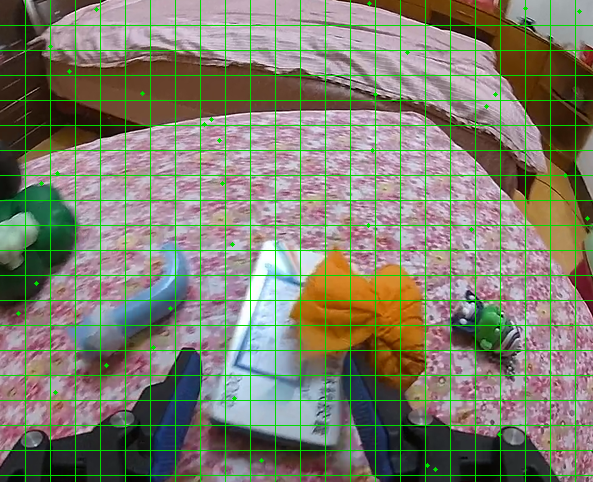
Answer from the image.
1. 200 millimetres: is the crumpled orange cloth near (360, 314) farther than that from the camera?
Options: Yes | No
No
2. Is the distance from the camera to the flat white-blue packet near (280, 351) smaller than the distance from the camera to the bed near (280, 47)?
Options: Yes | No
Yes
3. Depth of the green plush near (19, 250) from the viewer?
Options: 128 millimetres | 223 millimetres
128 millimetres
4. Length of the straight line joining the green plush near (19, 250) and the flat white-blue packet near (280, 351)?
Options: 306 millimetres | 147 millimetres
147 millimetres
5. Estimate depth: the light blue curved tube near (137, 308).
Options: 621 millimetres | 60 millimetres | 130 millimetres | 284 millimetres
130 millimetres
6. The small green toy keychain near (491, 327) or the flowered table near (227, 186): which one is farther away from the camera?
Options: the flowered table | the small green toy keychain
the flowered table
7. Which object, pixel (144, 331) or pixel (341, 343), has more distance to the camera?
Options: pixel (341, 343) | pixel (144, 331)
pixel (144, 331)
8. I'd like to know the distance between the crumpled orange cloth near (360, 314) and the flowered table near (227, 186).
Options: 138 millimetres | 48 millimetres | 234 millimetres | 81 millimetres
138 millimetres
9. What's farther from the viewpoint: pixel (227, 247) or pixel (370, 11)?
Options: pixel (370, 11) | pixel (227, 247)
pixel (370, 11)
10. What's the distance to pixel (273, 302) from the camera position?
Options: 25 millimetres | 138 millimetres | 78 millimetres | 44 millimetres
138 millimetres
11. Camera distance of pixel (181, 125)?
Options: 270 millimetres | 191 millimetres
270 millimetres
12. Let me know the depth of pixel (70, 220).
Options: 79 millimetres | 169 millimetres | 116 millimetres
169 millimetres
